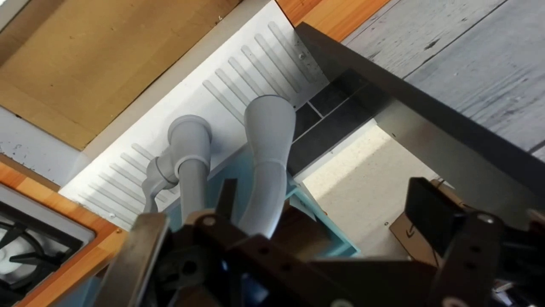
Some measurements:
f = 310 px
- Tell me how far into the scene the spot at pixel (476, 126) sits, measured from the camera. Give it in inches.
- 5.5in.
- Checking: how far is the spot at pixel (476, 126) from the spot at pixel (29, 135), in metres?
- 0.465m.
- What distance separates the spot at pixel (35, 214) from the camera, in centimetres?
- 35.8cm.
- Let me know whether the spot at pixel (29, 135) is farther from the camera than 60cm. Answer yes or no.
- No.
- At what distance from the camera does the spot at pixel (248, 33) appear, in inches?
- 12.4in.
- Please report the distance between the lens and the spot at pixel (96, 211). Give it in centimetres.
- 39.4cm.
